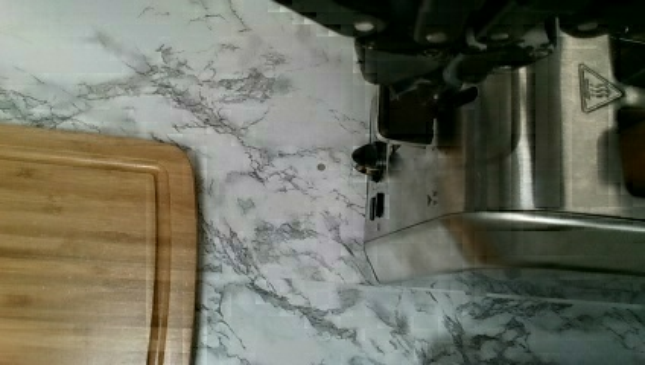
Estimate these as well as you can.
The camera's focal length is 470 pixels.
- Estimate depth: point (487, 285).
- 36.9 cm
- Estimate depth: point (583, 63).
- 19.1 cm
- Estimate depth: point (101, 207).
- 31.4 cm
- Estimate depth: point (181, 206).
- 32.3 cm
- Estimate depth: point (594, 63).
- 19.1 cm
- Estimate depth: point (181, 256).
- 31.6 cm
- How much distance separates the camera from point (265, 245)?
- 34.7 cm
- How far is point (181, 256) to point (583, 63)?
- 25.8 cm
